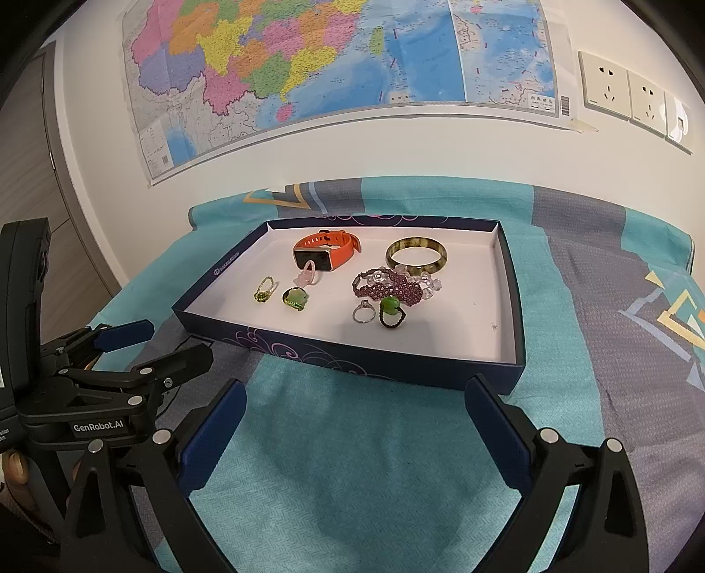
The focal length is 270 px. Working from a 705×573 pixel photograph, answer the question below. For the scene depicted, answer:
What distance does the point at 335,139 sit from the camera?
36.1 cm

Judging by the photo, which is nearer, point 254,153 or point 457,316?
point 457,316

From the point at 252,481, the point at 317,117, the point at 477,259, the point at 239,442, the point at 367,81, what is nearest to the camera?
the point at 252,481

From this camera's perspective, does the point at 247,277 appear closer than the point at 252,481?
No

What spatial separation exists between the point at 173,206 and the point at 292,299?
0.615m

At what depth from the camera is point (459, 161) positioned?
321 mm

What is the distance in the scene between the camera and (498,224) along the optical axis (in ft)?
0.809

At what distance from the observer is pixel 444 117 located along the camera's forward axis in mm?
288

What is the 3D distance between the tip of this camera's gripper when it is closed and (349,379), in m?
0.050

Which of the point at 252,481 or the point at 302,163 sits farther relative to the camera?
the point at 302,163

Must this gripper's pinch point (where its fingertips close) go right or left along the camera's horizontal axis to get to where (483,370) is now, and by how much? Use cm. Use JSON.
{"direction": "right", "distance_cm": 7.0}

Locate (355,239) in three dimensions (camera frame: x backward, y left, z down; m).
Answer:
(-0.287, -0.002, -0.070)

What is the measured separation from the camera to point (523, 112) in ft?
0.772

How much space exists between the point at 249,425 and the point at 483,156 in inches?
15.98

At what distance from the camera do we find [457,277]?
9.24 inches

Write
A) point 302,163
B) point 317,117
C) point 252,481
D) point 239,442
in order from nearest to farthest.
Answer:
1. point 252,481
2. point 239,442
3. point 317,117
4. point 302,163

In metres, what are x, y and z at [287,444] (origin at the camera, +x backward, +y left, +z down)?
(-0.146, 0.041, 0.086)

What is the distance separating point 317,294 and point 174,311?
0.482 ft

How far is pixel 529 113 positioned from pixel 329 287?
1.149ft

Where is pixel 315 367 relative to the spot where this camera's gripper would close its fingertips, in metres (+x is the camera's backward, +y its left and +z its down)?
(-0.059, 0.029, 0.009)

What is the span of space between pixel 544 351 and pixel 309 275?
0.224 meters

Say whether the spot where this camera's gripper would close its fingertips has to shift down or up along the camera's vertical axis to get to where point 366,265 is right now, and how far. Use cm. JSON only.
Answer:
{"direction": "up", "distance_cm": 7.7}

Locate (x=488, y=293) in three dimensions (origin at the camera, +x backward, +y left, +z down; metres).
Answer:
(-0.212, -0.117, -0.010)

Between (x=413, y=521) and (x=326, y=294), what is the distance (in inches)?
7.77

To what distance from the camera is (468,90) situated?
248 millimetres

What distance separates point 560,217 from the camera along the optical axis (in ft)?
0.936

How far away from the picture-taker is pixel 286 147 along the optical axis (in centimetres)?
39.3
